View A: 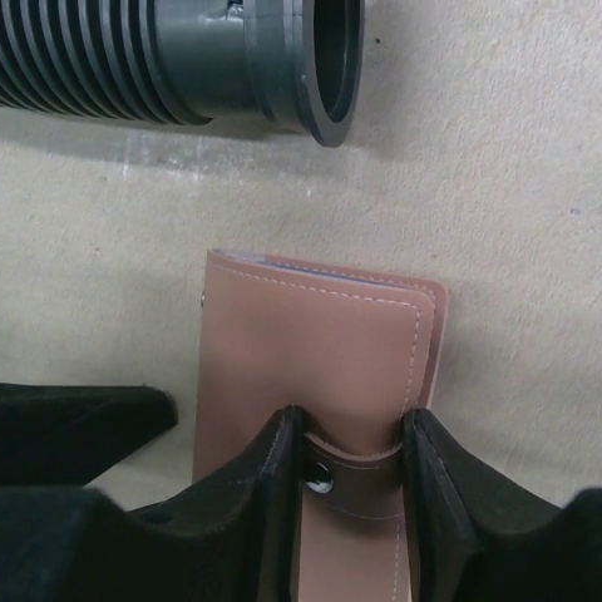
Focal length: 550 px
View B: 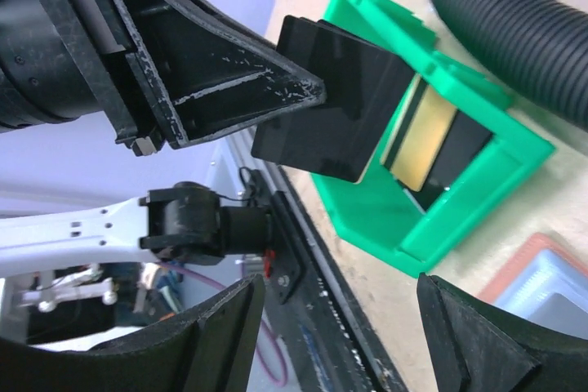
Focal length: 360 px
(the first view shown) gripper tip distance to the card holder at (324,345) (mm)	18
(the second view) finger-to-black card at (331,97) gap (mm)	105
